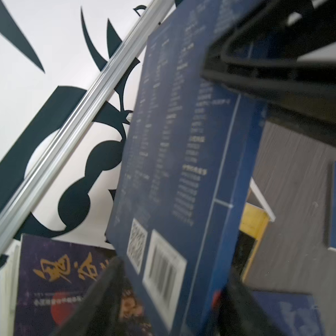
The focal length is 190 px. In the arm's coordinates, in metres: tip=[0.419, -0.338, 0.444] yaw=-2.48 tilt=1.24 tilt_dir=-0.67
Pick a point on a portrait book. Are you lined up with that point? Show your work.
Portrait book: pixel (53, 276)
Going straight down, the gripper lands at: (164, 269)
Offset right in the picture ≈ -0.186 m
Offset up in the picture ≈ 0.025 m (as if seen from straight overhead; perspective puts the point's pixel below the landing spot)
Picture right, in the arm's axes = (cos(yaw), sin(yaw)) = (cos(-2.48), sin(-2.48)) = (-0.789, -0.614)
Picture up, in the arm's axes = (-sin(yaw), cos(yaw)) = (0.614, -0.789)
Move = offset right * picture right + offset up * picture up = -0.186 * (-0.789, -0.614) + 0.025 * (0.614, -0.789) = (0.162, 0.094) m
Goal = tip + move = (0.419, -0.338) + (0.162, 0.094) = (0.581, -0.244) m
Distance to move = sqrt(0.162^2 + 0.094^2) = 0.187 m
Lined up (within 0.02 m)? 0.187 >= 0.02, so no
